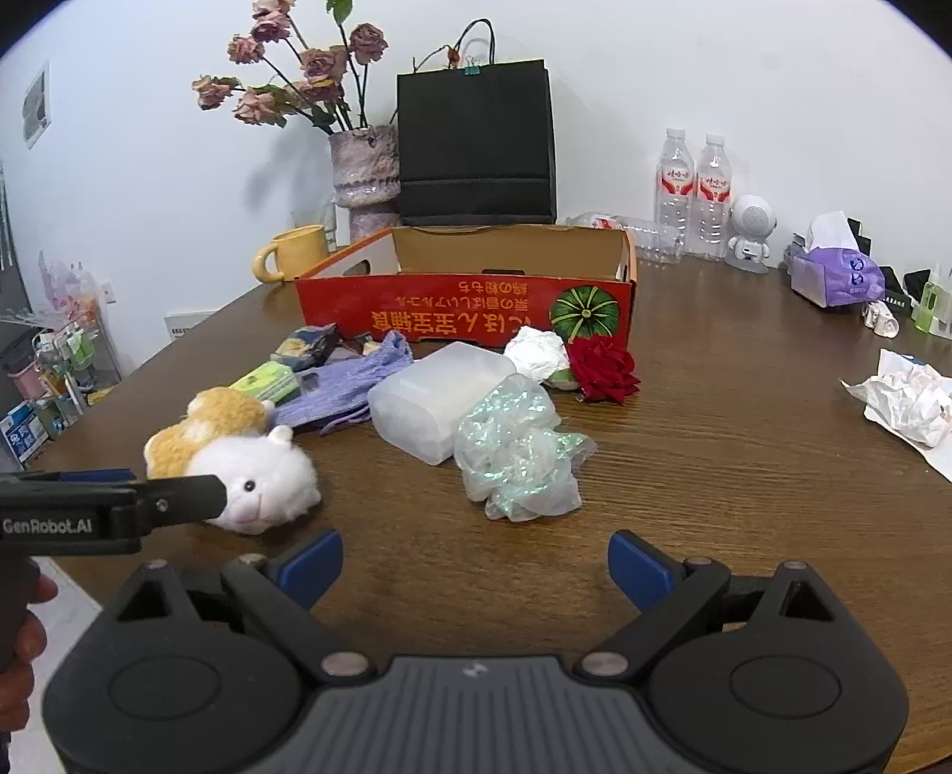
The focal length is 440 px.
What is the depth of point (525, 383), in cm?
23.3
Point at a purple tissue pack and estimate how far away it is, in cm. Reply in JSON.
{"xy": [827, 275], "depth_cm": 43.9}
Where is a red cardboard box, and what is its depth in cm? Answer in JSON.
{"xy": [470, 283], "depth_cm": 36.0}
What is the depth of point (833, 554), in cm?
18.6
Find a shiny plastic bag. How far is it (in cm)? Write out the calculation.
Pixel: (510, 455)
Edge pixels: (473, 408), (570, 511)
Size in the image = √((570 − 473)² + (511 − 408)²) = 141 px
Real size ≈ 7.5 cm
Distance = focal length × real size / size in the image = 440 × 7.5 / 141 = 23.4 cm
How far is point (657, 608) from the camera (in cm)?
7.0
